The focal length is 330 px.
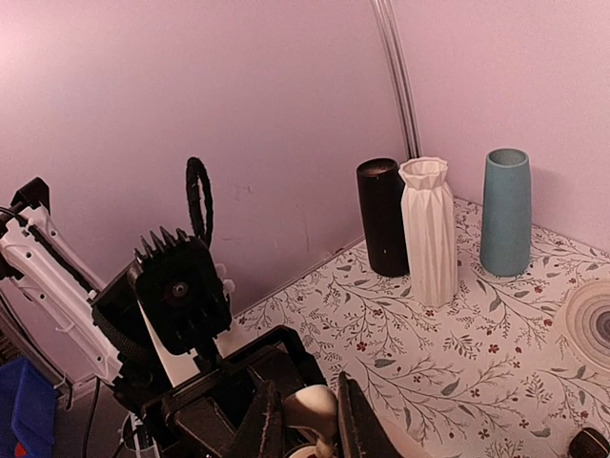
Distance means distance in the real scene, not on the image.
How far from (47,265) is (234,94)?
1.490 ft

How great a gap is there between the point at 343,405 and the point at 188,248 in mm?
83

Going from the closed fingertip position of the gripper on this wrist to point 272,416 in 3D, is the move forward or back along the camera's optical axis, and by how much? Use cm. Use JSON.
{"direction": "back", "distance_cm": 2.1}

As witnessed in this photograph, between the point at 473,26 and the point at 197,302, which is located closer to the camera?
the point at 197,302

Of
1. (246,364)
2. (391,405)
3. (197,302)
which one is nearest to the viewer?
(197,302)

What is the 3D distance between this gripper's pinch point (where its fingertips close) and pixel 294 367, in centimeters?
5.6

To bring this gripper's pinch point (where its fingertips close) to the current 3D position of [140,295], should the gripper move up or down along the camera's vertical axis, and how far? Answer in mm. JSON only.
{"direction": "up", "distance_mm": 26}

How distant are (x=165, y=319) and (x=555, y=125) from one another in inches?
25.48

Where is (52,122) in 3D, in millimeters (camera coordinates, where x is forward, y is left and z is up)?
(422, 436, 179)

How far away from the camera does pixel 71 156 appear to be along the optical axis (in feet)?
1.502

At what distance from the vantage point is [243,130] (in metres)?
0.605

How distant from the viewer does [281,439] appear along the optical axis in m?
0.063

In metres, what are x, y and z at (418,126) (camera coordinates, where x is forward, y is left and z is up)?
(0.767, -0.285, 0.255)

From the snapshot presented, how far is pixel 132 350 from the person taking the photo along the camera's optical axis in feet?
0.634

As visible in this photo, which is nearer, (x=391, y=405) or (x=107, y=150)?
(x=391, y=405)

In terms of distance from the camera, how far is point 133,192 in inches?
21.13

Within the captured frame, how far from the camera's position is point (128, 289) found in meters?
0.197

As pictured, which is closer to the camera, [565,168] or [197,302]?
[197,302]

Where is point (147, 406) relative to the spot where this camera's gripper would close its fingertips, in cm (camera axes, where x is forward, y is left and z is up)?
(4.3, 8.3, -4.0)

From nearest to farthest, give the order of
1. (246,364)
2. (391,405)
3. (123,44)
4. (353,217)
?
1. (246,364)
2. (391,405)
3. (123,44)
4. (353,217)

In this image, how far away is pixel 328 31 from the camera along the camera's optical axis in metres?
0.615

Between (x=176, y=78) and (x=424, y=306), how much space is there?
0.590 meters

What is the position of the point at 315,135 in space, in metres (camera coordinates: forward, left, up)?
(0.686, -0.018, 0.196)

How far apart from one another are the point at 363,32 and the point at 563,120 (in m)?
0.472

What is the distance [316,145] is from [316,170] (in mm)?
55

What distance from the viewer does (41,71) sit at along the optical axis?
38.0cm

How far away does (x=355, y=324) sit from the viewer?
0.533m
